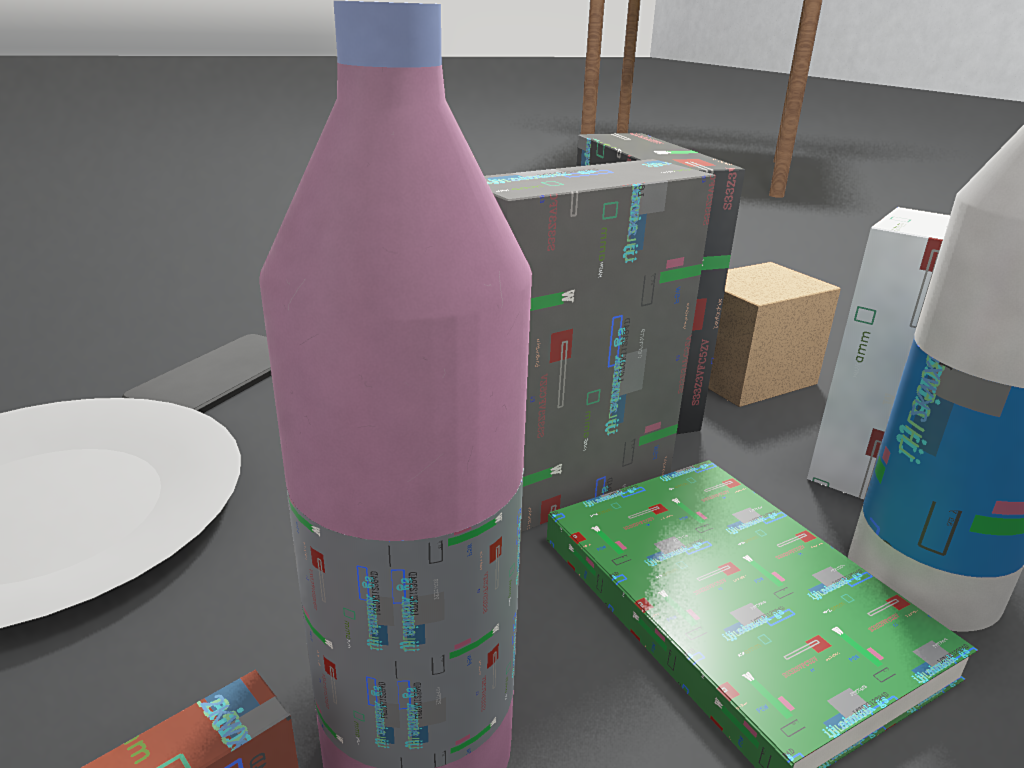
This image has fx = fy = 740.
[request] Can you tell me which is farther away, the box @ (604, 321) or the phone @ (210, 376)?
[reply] phone
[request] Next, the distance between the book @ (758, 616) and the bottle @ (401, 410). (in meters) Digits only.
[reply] 0.271
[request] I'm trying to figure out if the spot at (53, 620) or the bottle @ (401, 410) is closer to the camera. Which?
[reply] bottle @ (401, 410)
